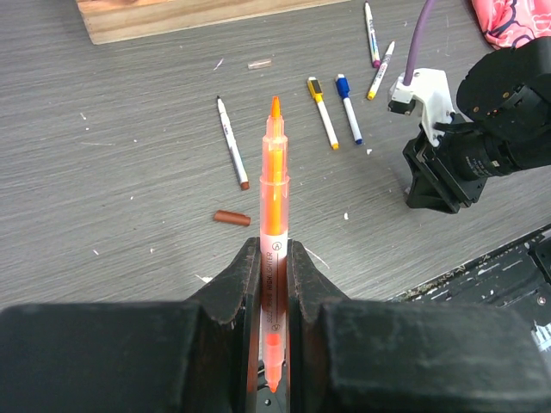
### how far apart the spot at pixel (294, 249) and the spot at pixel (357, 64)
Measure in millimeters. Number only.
473

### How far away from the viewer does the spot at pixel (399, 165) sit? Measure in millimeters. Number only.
477

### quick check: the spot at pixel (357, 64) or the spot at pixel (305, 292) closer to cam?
spot at pixel (305, 292)

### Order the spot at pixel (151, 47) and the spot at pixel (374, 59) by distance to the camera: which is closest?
spot at pixel (151, 47)

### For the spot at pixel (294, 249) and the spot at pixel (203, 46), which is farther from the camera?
spot at pixel (203, 46)

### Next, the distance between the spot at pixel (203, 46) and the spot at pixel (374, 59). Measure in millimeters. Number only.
259

